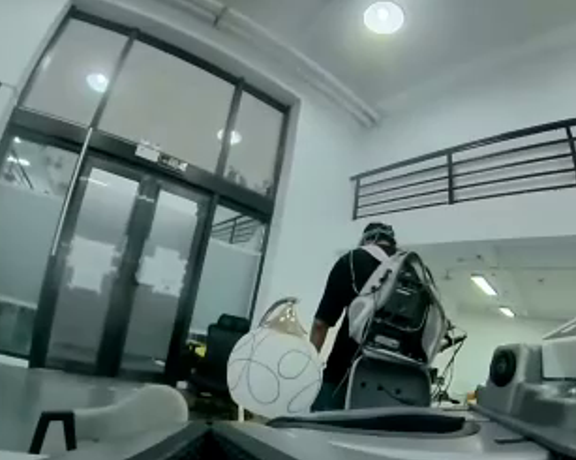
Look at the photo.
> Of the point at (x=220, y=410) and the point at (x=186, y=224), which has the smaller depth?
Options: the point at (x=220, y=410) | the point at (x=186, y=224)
the point at (x=220, y=410)
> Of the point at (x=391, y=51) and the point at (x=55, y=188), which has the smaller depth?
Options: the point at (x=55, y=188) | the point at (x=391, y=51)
the point at (x=55, y=188)
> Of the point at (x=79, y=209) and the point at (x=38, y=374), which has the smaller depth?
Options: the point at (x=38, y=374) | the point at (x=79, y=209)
the point at (x=38, y=374)
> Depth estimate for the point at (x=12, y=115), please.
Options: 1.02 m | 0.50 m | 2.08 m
2.08 m
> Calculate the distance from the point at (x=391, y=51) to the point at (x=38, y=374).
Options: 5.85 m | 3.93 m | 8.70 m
5.85 m
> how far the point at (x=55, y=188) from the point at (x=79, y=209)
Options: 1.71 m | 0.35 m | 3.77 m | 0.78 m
0.35 m
